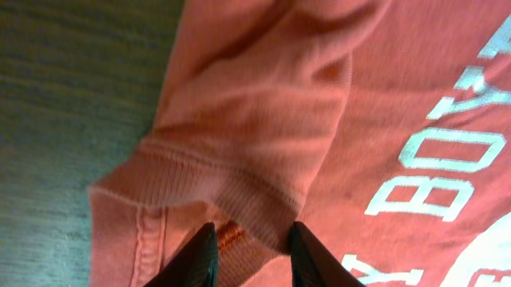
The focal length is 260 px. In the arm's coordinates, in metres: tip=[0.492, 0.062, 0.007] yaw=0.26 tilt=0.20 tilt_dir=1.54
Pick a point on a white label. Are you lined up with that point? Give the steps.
White label: pixel (413, 206)
Going straight down, the gripper lands at: (253, 235)
Offset right in the picture ≈ 0.070 m
Offset up in the picture ≈ 0.003 m
Picture right, in the arm's axes = (cos(yaw), sin(yaw)) = (cos(0.26), sin(0.26)) = (0.966, 0.257)
Picture up, in the arm's axes = (-sin(yaw), cos(yaw)) = (-0.257, 0.966)
Move = offset right * picture right + offset up * picture up = 0.070 * (0.966, 0.257) + 0.003 * (-0.257, 0.966) = (0.067, 0.021) m
New position = tip + move = (0.492, 0.062) + (0.067, 0.021) = (0.559, 0.083) m
Length of the move = sqrt(0.067^2 + 0.021^2) = 0.070 m
Lined up (within 0.02 m)? 0.070 >= 0.02, so no
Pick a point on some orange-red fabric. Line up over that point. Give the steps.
Orange-red fabric: pixel (307, 83)
Going straight down, the gripper lands at: (253, 235)
Offset right in the picture ≈ 0.018 m
Offset up in the picture ≈ 0.055 m
Picture right, in the arm's axes = (cos(yaw), sin(yaw)) = (cos(0.26), sin(0.26)) = (0.966, 0.257)
Picture up, in the arm's axes = (-sin(yaw), cos(yaw)) = (-0.257, 0.966)
Move = offset right * picture right + offset up * picture up = 0.018 * (0.966, 0.257) + 0.055 * (-0.257, 0.966) = (0.003, 0.058) m
New position = tip + move = (0.492, 0.062) + (0.003, 0.058) = (0.495, 0.120) m
Length of the move = sqrt(0.003^2 + 0.058^2) = 0.058 m
Lined up before the move (within 0.02 m)? 0.058 >= 0.02, so no
